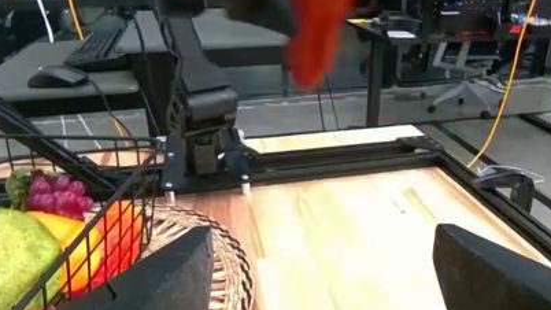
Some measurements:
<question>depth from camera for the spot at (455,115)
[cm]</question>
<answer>331.5</answer>
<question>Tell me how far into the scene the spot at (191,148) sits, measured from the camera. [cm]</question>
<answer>63.3</answer>
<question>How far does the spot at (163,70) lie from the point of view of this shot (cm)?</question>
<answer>95.1</answer>
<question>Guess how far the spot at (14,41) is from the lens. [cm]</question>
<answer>335.9</answer>
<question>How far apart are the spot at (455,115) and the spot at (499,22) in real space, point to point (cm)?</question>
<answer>120.7</answer>
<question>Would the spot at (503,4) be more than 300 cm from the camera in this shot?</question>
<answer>Nope</answer>
